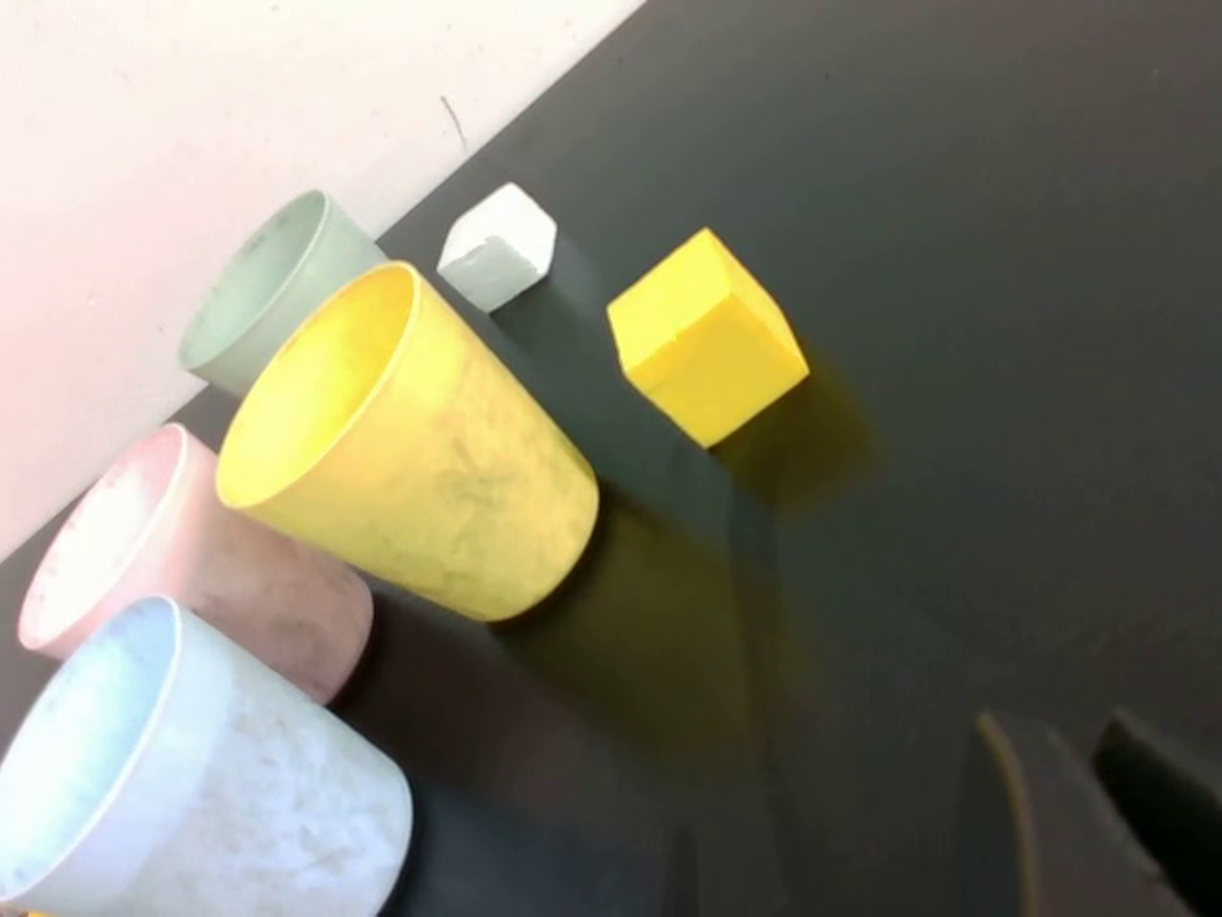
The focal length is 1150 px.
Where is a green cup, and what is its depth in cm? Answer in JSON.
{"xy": [239, 344], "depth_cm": 37.6}
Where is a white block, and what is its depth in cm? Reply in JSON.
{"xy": [499, 249], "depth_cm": 44.6}
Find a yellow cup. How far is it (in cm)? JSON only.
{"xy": [388, 444], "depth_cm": 27.8}
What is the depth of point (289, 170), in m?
0.599
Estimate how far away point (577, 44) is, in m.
0.563
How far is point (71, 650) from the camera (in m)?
0.345
